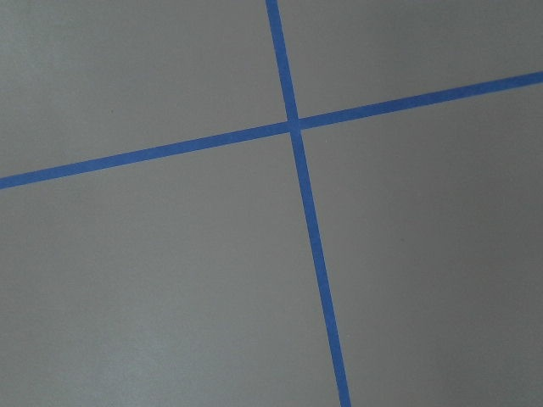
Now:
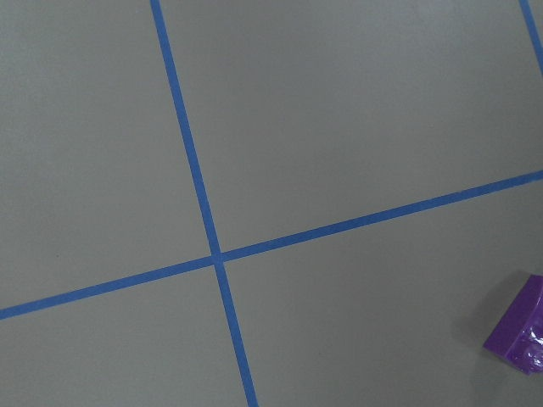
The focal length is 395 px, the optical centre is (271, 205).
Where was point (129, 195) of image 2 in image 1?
[194, 43]
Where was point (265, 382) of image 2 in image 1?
[339, 266]
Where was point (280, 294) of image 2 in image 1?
[363, 171]
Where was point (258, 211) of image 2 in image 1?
[345, 71]
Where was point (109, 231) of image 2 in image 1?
[171, 86]
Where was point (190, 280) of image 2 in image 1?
[262, 148]
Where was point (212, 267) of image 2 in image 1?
[287, 135]
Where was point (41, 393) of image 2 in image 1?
[97, 259]
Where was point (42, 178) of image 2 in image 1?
[93, 17]
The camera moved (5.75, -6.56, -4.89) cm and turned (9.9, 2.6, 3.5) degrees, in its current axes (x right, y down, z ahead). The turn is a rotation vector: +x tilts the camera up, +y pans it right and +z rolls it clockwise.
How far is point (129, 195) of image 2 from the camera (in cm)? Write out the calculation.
Same point in image 1: (194, 43)
Lens distortion: small
Without the rotation = (194, 43) rotated by (-9.9, -2.6, -3.5) degrees = (172, 122)
Shift in y = 122 - 195 = -73 px
Pixels from centre = 122 - 205 = -83 px
Depth = (focal length * move down - pixels from centre * move ahead) / shift = (395 * (-6.56) - (-83) * (-4.89)) / (-73) = (-2591.2 - 405.87) / (-73) = -2997.07 / (-73) = 41.1 cm
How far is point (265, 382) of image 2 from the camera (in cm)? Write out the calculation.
Same point in image 1: (339, 266)
Lens distortion: small
Without the rotation = (339, 266) rotated by (-9.9, -2.6, -3.5) degrees = (329, 334)
Shift in x = 329 - 265 = 64 px
Pixels from centre = 329 - 271 = 58 px
Depth = (focal length * move right - pixels from centre * move ahead) / shift = (395 * 5.75 - 58 * (-4.89)) / 64 = (2271.25 - (-283.62)) / 64 = 2554.87 / 64 = 39.9 cm
